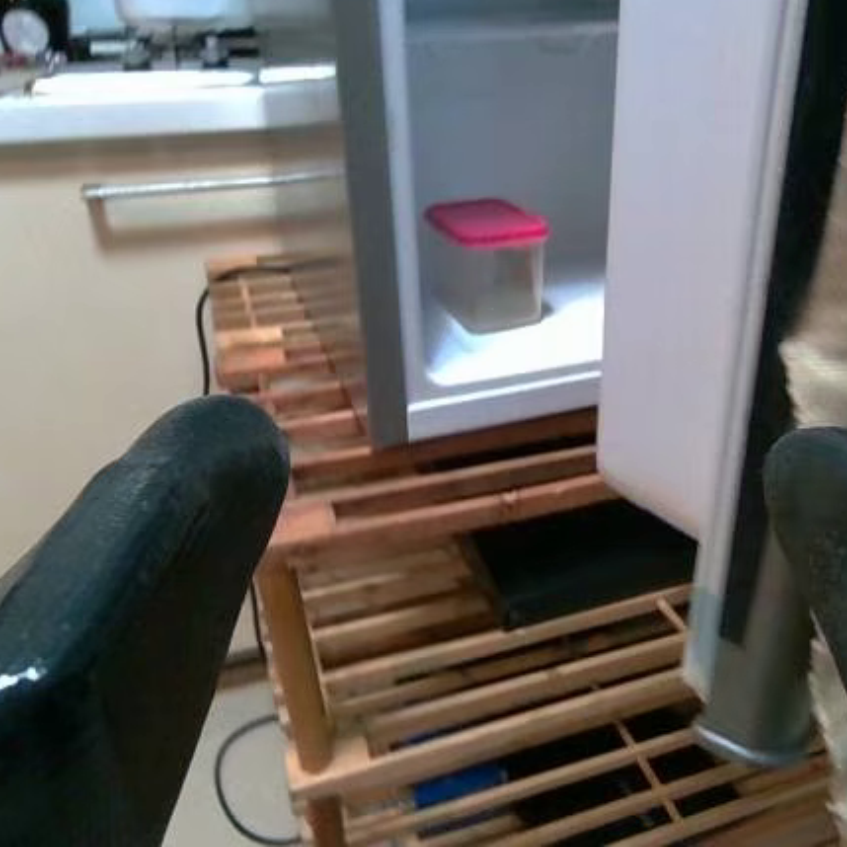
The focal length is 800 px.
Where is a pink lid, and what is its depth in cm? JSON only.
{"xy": [488, 220], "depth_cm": 51.8}
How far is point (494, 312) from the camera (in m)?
0.512
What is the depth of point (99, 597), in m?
0.060
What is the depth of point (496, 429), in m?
0.473
